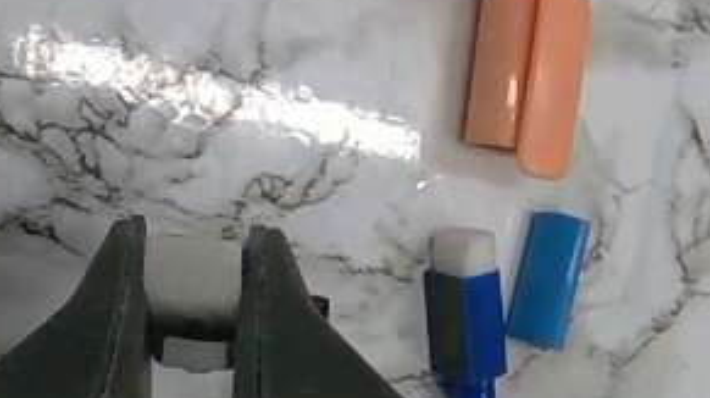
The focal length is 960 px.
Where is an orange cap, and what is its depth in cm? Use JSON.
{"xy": [537, 20], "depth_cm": 19.9}
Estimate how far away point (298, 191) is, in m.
0.191
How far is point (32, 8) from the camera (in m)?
0.165
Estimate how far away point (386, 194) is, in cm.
20.1
